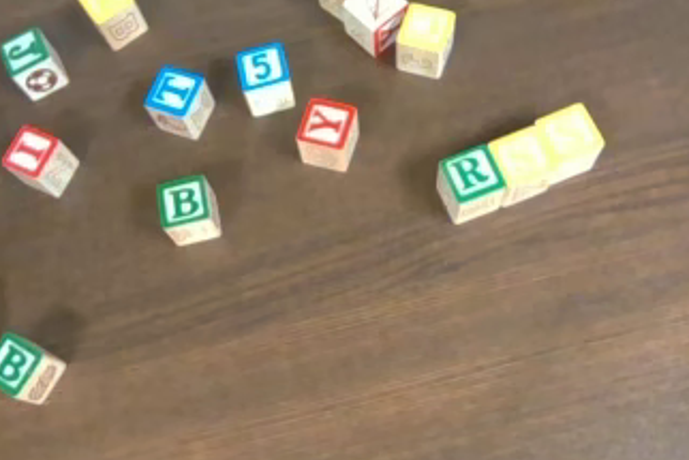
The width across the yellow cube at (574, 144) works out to 3 centimetres.
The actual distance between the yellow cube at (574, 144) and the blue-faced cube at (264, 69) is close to 19 centimetres.
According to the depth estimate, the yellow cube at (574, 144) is 40 centimetres from the camera.
